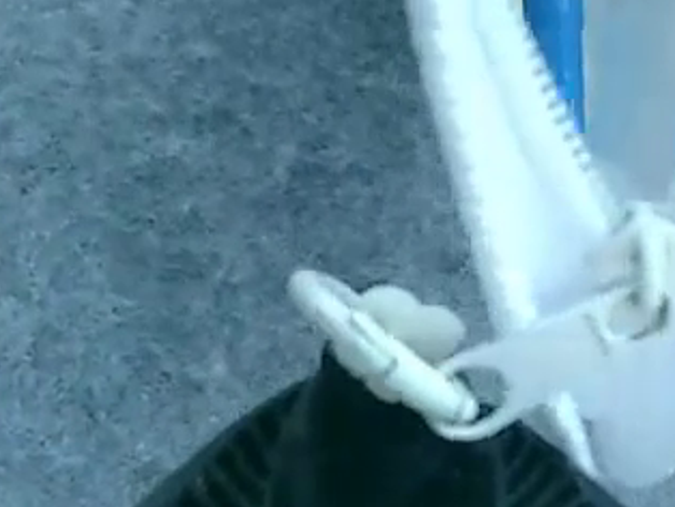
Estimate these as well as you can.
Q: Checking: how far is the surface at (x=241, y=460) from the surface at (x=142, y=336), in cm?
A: 15
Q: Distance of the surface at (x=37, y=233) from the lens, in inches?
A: 11
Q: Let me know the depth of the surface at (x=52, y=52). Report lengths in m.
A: 0.28
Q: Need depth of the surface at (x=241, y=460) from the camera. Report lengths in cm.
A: 11
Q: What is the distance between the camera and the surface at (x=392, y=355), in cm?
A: 11
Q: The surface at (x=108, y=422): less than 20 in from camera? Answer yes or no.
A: Yes.
